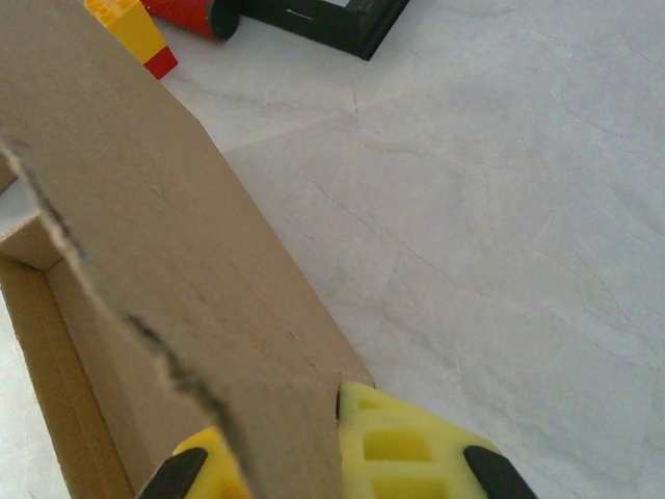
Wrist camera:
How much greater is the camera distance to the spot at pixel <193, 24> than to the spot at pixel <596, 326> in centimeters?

approximately 9 cm

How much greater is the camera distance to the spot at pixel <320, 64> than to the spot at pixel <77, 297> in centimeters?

approximately 5 cm

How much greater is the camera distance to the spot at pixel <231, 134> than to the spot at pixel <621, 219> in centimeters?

approximately 6 cm

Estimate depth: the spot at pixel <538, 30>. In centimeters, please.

approximately 30 cm

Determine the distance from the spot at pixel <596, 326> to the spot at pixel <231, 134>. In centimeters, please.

approximately 27 cm

